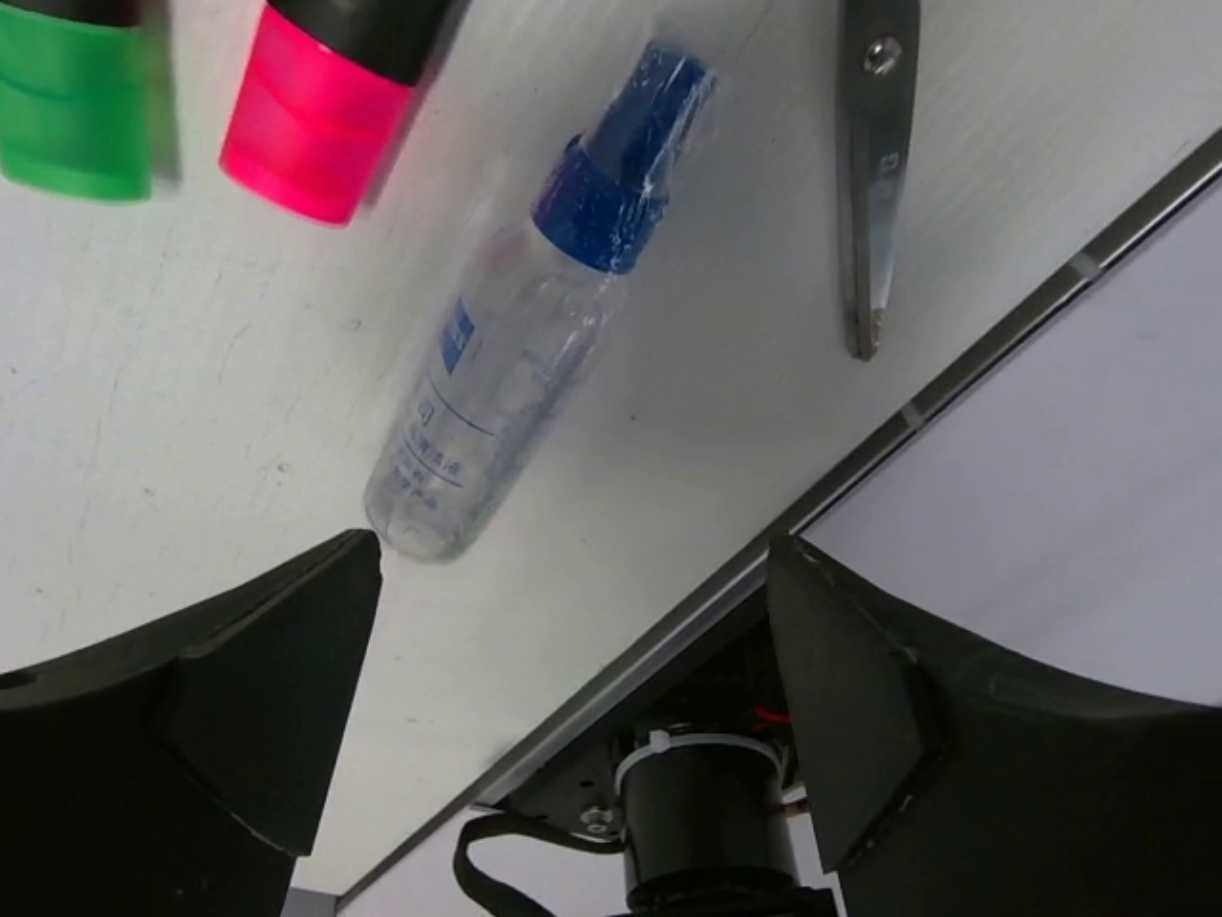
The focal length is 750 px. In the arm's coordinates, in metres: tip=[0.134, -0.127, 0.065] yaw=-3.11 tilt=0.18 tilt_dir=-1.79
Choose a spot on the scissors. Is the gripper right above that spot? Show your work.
Scissors: pixel (875, 94)
Spot straight below the gripper: (567, 390)
Offset right in the picture ≈ 0.062 m
Offset up in the picture ≈ 0.070 m
Picture right, in the arm's axes = (cos(yaw), sin(yaw)) = (cos(-3.11), sin(-3.11)) = (-1.000, -0.032)
Picture up, in the arm's axes = (-sin(yaw), cos(yaw)) = (0.032, -1.000)
Move = offset right × picture right + offset up × picture up = 0.062 × (-1.000, -0.032) + 0.070 × (0.032, -1.000) = (-0.060, -0.072) m
Goal = tip + move = (0.134, -0.127) + (-0.060, -0.072) = (0.074, -0.199) m
Length of the move = √((-0.060)² + (-0.072)²) = 0.094 m
Lined up (within 0.02 m)? 0.094 ≥ 0.02, so no
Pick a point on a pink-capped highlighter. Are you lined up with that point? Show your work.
Pink-capped highlighter: pixel (337, 65)
Spot straight below the gripper: (567, 390)
Offset right in the picture ≈ -0.037 m
Offset up in the picture ≈ 0.079 m
Picture right, in the arm's axes = (cos(yaw), sin(yaw)) = (cos(-3.11), sin(-3.11)) = (-1.000, -0.032)
Picture up, in the arm's axes = (-sin(yaw), cos(yaw)) = (0.032, -1.000)
Move = offset right × picture right + offset up × picture up = -0.037 × (-1.000, -0.032) + 0.079 × (0.032, -1.000) = (0.040, -0.078) m
Goal = tip + move = (0.134, -0.127) + (0.040, -0.078) = (0.174, -0.205) m
Length of the move = √(0.040² + (-0.078)²) = 0.088 m
Lined up (within 0.02 m)? 0.088 ≥ 0.02, so no
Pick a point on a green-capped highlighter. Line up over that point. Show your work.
Green-capped highlighter: pixel (73, 132)
Spot straight below the gripper: (567, 390)
Offset right in the picture ≈ -0.086 m
Offset up in the picture ≈ 0.069 m
Picture right, in the arm's axes = (cos(yaw), sin(yaw)) = (cos(-3.11), sin(-3.11)) = (-1.000, -0.032)
Picture up, in the arm's axes = (-sin(yaw), cos(yaw)) = (0.032, -1.000)
Move = offset right × picture right + offset up × picture up = -0.086 × (-1.000, -0.032) + 0.069 × (0.032, -1.000) = (0.088, -0.066) m
Goal = tip + move = (0.134, -0.127) + (0.088, -0.066) = (0.222, -0.193) m
Length of the move = √(0.088² + (-0.066)²) = 0.110 m
Lined up before the move (within 0.02 m)? 0.110 ≥ 0.02, so no
